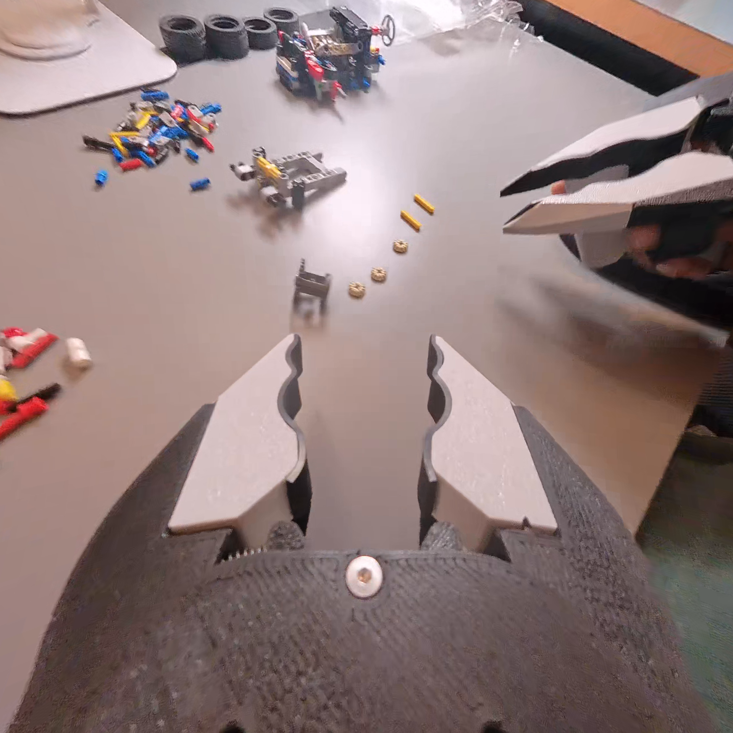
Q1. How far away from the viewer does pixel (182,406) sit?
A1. roughly 177 millimeters

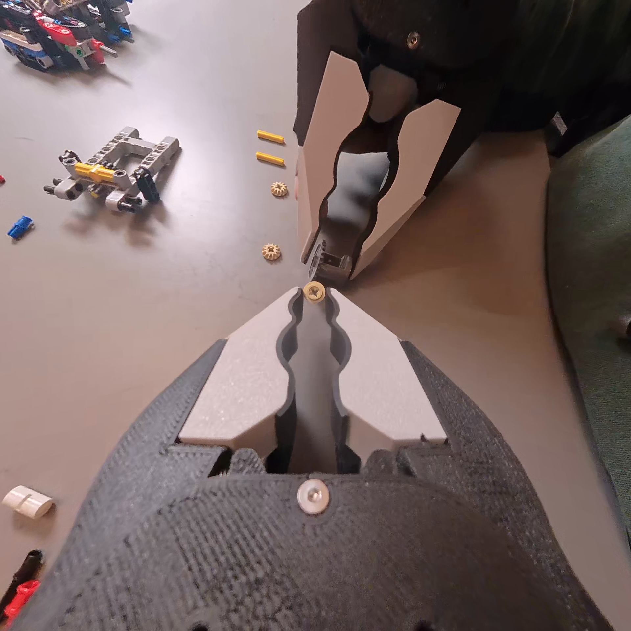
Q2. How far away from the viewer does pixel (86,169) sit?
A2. roughly 168 millimeters

